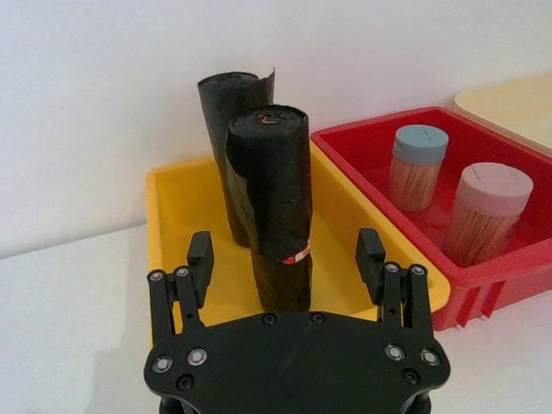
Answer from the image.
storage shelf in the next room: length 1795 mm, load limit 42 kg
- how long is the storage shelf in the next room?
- 1795 mm
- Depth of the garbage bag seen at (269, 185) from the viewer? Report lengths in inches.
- 7.6 inches.
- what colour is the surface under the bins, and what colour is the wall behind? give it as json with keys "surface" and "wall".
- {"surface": "white", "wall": "white"}
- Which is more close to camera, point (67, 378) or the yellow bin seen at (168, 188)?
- Point (67, 378).
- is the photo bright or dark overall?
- fairly bright
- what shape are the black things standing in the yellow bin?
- they're tall cylinders, like rolls.
